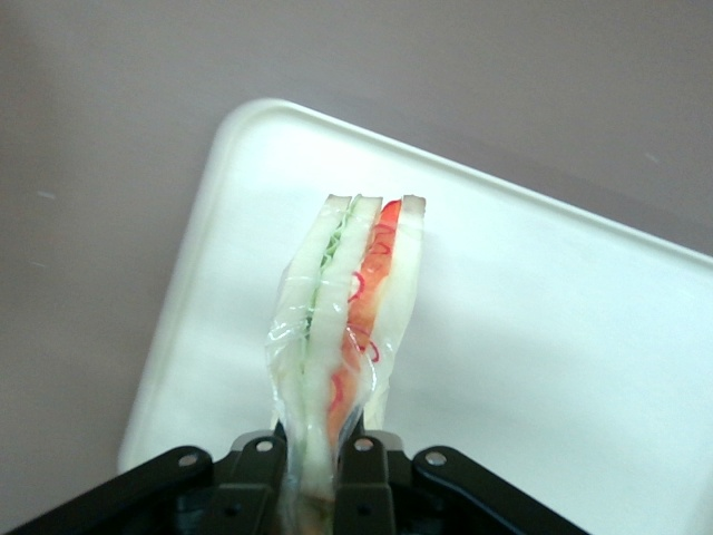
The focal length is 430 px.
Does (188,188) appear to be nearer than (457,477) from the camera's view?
No

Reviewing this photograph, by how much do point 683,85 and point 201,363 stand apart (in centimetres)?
33.8

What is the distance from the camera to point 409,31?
25.2 cm

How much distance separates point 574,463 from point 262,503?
10.29 inches

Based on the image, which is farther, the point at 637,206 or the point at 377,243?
the point at 637,206

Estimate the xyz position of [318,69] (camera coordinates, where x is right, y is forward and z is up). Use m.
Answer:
(-0.024, 0.254, 0.120)

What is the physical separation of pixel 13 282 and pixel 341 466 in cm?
26.6

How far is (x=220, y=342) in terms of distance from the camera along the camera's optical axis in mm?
269

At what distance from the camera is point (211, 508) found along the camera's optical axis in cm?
8.6

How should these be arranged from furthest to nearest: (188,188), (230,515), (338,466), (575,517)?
1. (575,517)
2. (188,188)
3. (338,466)
4. (230,515)

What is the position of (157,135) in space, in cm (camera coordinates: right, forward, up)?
(-12.1, 25.7, 8.3)

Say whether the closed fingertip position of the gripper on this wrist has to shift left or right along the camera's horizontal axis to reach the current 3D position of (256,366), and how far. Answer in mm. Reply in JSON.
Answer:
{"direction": "left", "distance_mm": 52}

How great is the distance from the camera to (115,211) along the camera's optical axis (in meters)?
0.26

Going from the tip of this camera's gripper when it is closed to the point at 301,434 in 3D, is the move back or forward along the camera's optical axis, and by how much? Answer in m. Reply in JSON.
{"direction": "back", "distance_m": 0.045}

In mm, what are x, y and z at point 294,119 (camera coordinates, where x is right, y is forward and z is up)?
(-38, 255, 91)

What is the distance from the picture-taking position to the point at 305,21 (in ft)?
0.82

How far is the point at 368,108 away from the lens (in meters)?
0.26

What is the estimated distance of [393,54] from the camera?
9.98 inches

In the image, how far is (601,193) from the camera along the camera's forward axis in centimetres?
26.2

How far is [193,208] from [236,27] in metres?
0.11

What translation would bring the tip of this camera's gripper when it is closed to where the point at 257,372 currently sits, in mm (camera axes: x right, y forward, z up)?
(-52, 108, -10)

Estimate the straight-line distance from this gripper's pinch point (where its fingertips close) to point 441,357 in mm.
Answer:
125

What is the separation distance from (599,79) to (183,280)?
279 mm

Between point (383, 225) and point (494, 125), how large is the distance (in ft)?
0.47

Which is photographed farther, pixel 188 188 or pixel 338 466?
pixel 188 188

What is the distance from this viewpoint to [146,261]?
0.27 m

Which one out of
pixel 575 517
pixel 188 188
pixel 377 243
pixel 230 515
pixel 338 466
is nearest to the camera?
pixel 230 515
